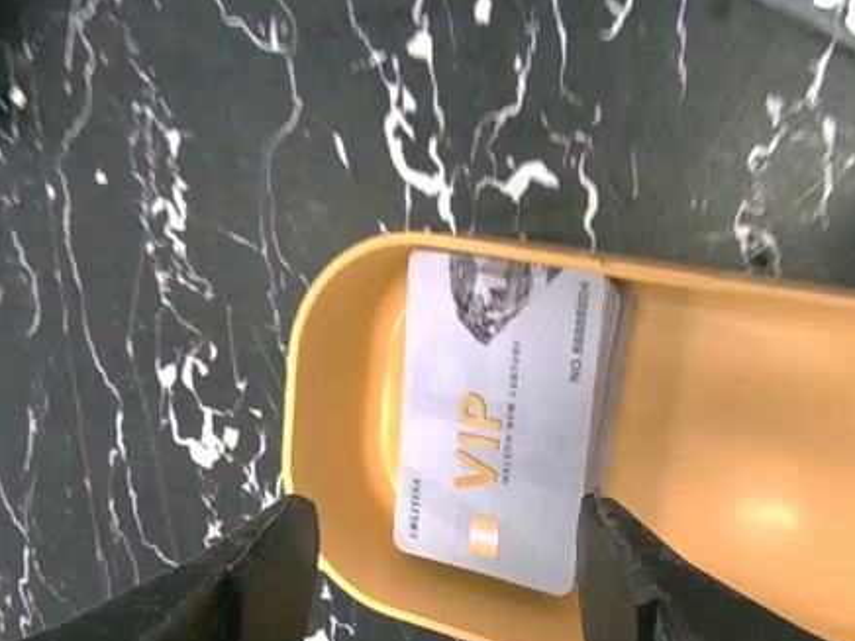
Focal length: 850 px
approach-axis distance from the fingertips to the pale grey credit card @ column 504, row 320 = 75 millimetres
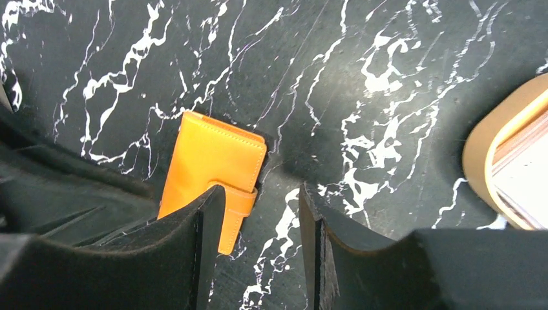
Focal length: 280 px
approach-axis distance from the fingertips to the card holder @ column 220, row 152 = 64 millimetres
